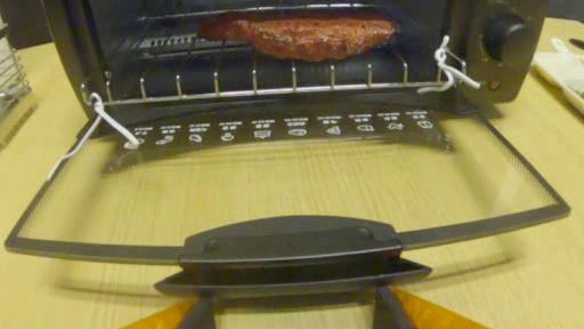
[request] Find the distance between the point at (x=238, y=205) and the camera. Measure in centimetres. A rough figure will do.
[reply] 22cm
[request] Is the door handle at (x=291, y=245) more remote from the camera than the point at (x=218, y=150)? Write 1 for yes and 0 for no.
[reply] 0
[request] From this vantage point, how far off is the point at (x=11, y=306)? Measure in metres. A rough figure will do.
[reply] 0.15m
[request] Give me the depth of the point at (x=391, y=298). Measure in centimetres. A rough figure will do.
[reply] 14cm
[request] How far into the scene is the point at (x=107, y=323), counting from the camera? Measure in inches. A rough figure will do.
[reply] 6in
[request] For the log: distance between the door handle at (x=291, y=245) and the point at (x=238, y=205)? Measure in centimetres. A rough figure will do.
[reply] 8cm
